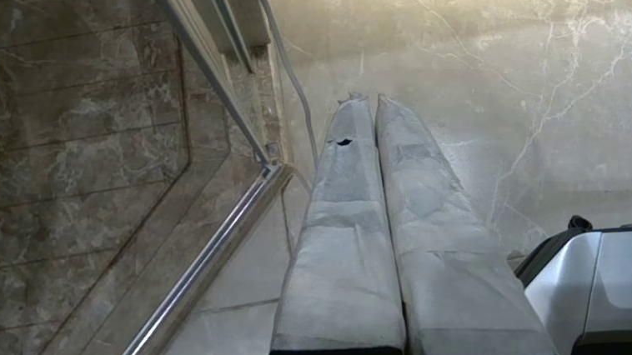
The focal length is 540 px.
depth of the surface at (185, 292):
70.7 centimetres
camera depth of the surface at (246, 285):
73.8 centimetres
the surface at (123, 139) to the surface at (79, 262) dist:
17.7 centimetres
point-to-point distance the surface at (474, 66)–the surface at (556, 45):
13.2 centimetres
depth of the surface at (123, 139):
76.9 centimetres
